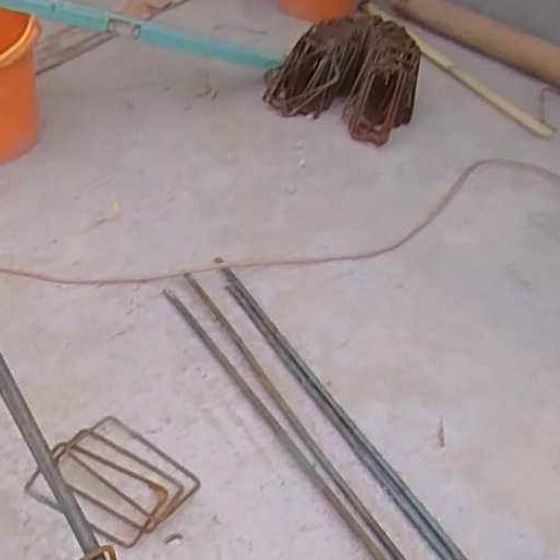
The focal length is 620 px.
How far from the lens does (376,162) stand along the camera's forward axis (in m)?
1.229

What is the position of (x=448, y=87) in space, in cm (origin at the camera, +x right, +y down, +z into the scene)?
(39.1, -44.7, 144.7)

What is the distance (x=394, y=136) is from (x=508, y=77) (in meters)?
0.407

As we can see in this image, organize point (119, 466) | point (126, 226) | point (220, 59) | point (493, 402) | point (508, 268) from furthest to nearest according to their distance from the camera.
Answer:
1. point (220, 59)
2. point (126, 226)
3. point (508, 268)
4. point (493, 402)
5. point (119, 466)

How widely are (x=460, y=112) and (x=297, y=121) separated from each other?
377 millimetres

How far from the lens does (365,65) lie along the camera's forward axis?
1.264 meters

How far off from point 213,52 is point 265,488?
3.197ft

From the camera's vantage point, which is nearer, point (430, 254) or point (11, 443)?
point (11, 443)

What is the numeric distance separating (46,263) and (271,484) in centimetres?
59.1

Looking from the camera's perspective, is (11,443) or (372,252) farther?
(372,252)

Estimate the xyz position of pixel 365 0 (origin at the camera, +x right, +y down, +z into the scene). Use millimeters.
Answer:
(234, -767, 1711)

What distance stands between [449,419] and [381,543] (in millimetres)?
195

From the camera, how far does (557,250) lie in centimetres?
104.3

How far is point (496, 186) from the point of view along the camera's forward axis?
1.184 meters

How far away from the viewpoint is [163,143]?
4.323ft

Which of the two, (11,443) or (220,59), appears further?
(220,59)

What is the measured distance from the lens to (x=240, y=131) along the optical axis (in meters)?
1.266

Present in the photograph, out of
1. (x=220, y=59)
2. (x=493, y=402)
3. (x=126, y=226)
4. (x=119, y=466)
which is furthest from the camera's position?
(x=220, y=59)

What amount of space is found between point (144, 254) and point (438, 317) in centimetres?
50.6

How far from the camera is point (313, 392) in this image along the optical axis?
0.804m

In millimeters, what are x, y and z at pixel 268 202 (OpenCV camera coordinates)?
(-21, -142, 1141)

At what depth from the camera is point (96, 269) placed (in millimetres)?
1077

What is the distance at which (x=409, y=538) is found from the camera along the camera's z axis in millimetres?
677
